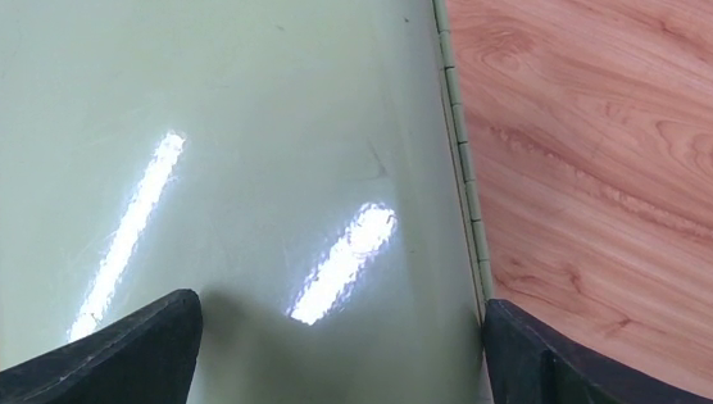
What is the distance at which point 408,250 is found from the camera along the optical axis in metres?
0.148

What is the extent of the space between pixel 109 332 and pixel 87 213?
68 mm

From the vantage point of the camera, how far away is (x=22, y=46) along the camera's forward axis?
0.180m

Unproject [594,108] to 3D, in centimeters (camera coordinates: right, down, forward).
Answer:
(15.1, -5.9, 35.1)

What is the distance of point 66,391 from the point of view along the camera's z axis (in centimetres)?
8.2

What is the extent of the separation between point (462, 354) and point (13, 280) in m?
0.138

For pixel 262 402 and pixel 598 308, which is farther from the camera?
pixel 598 308

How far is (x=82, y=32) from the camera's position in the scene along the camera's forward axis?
6.89 inches

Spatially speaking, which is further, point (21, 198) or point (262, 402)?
point (21, 198)

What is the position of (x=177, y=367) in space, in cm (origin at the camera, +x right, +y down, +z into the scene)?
(-4.3, 3.9, 12.9)

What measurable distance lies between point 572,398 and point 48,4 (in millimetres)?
188

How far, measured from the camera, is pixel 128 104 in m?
0.168

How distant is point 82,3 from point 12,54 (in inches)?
1.15

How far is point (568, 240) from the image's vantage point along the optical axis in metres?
0.336

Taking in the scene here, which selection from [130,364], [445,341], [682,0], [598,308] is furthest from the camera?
[682,0]

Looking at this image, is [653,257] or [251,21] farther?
[653,257]

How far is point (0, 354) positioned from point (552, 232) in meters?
0.289

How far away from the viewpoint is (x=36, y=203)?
0.562ft

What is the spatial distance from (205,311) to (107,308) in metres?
0.031

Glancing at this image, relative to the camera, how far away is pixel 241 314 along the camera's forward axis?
0.153m

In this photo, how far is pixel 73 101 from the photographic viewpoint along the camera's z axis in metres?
0.172

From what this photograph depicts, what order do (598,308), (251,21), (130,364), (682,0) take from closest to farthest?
(130,364)
(251,21)
(598,308)
(682,0)

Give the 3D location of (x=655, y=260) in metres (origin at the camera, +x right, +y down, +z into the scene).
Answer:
(0.183, 0.036, 0.331)
